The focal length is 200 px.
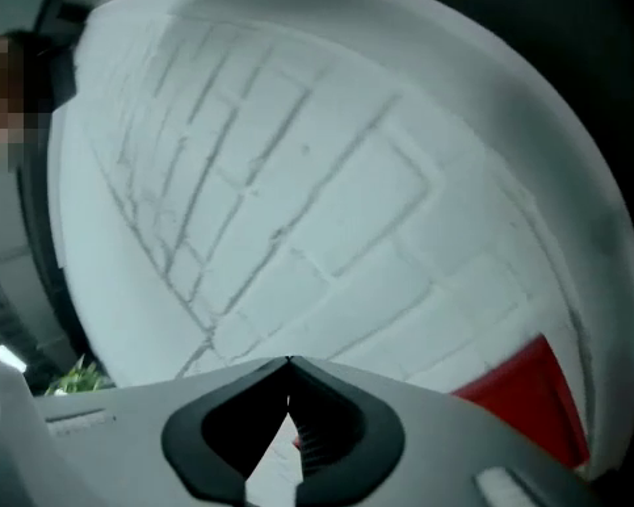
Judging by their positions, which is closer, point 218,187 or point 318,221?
point 318,221

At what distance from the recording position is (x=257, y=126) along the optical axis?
0.171 m

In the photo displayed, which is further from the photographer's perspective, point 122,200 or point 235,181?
point 122,200

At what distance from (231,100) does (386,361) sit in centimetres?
31.8

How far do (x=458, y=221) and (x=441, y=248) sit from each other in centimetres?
2.5

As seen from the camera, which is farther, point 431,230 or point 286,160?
point 286,160

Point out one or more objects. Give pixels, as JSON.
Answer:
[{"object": "red box", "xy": [527, 398]}]

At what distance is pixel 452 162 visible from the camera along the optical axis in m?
0.130

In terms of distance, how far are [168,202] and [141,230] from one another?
0.116m

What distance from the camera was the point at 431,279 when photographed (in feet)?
0.510

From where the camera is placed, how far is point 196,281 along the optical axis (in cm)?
24.8

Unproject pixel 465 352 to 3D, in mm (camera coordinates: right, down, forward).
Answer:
(143, 92, 155)

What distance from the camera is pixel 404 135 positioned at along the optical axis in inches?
5.38

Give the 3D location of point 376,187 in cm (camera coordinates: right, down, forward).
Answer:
(4.7, -5.3, 15.4)

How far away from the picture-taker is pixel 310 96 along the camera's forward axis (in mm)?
149

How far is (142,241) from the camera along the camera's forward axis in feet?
0.923

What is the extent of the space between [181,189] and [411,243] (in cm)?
27.2

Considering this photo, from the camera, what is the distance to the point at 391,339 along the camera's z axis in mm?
177
